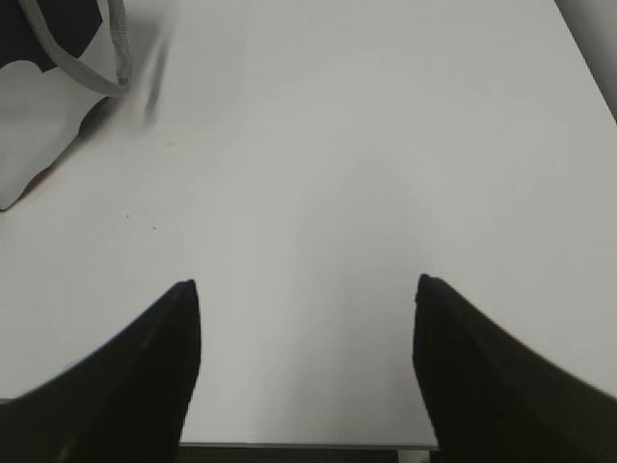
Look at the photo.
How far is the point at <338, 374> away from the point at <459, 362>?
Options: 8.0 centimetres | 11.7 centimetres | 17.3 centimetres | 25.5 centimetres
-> 25.5 centimetres
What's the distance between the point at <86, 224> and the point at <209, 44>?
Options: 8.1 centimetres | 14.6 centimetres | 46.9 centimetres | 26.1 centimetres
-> 26.1 centimetres
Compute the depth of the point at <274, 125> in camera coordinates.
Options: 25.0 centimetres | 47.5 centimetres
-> 47.5 centimetres
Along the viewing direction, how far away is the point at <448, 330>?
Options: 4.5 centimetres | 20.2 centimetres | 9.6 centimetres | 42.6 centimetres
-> 9.6 centimetres
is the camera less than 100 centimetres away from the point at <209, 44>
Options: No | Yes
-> Yes
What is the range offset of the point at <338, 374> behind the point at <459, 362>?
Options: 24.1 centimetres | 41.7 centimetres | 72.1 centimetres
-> 24.1 centimetres
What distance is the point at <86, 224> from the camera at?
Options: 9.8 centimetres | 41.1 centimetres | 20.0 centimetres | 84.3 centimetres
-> 41.1 centimetres
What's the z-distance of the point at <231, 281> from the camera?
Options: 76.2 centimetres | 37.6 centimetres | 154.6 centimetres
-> 37.6 centimetres
